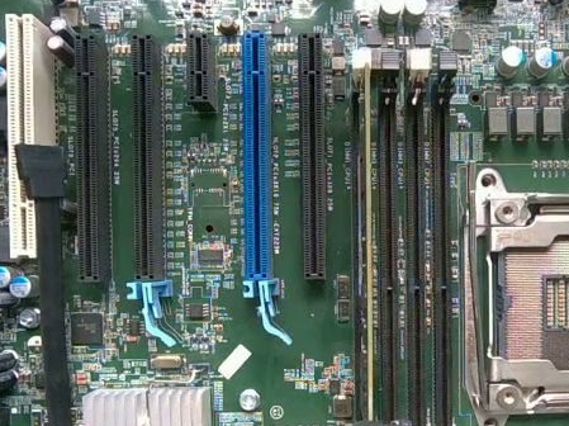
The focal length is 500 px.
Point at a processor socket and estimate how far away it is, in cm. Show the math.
Location: (564, 325)
Edge pixels: (562, 194), (565, 412)
Apparent size = √((565 - 562)² + (412 - 194)²) = 218 px
Real size ≈ 8.3 cm
Distance from the camera = focal length · real size / apparent size = 500 · 8.3 / 218 = 19.0 cm
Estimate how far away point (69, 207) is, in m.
0.18
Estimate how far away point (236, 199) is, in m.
0.19
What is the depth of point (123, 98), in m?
0.19
